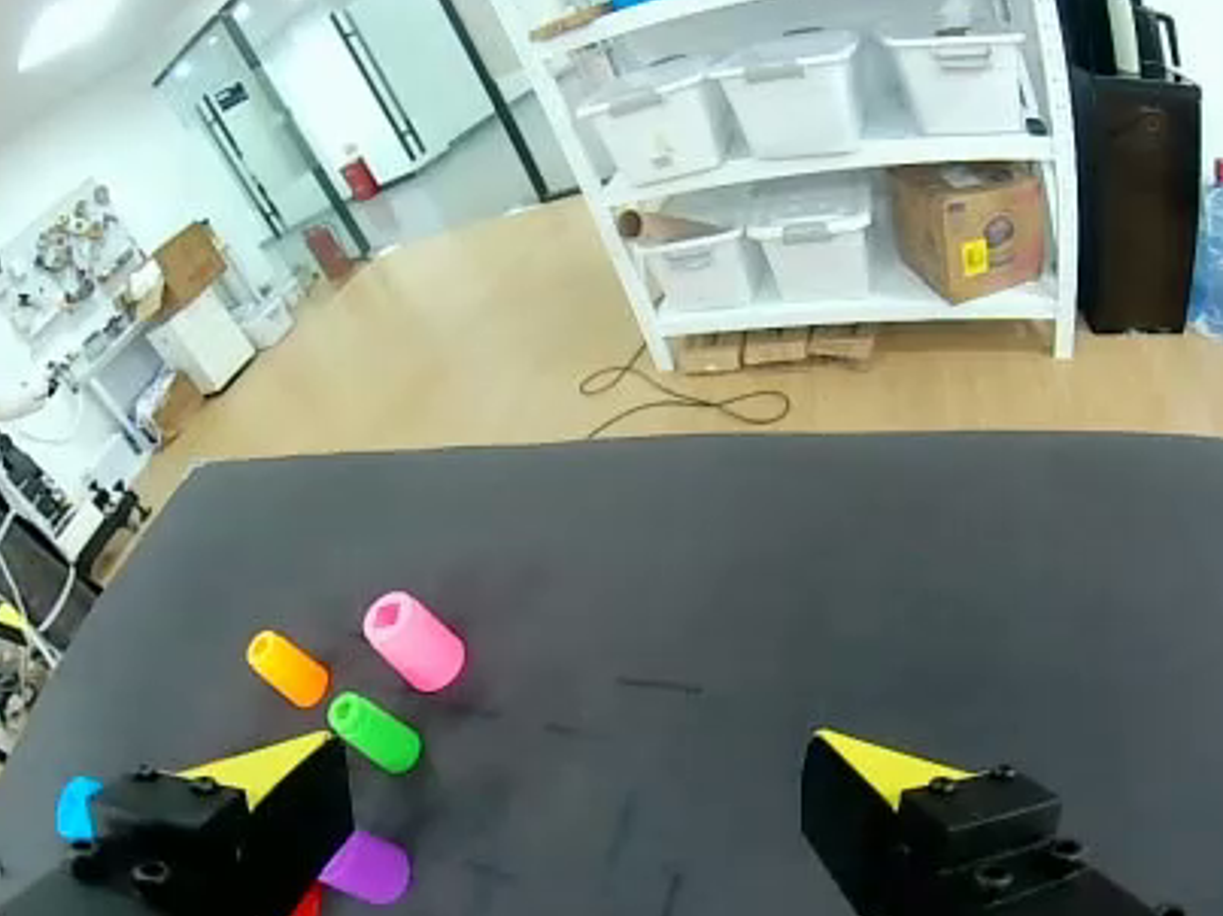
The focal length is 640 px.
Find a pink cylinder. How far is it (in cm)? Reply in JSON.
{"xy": [414, 635], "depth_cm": 34.3}
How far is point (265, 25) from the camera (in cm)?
276.5
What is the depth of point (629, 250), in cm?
149.4
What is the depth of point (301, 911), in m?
0.281
